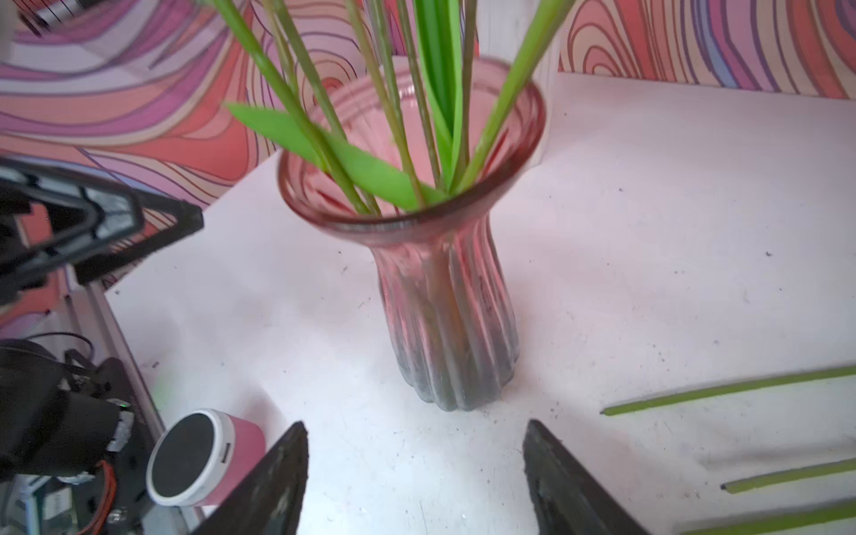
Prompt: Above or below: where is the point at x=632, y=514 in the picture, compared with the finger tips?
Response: below

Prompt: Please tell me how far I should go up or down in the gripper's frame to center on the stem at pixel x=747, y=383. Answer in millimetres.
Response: 80 down

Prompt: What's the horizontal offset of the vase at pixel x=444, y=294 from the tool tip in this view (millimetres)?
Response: 18 right

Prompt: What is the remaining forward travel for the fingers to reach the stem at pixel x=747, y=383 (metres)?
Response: 0.093

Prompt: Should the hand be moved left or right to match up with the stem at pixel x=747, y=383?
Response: right

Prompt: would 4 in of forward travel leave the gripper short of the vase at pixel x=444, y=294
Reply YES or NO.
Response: NO

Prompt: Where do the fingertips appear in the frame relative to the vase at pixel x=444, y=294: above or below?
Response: below

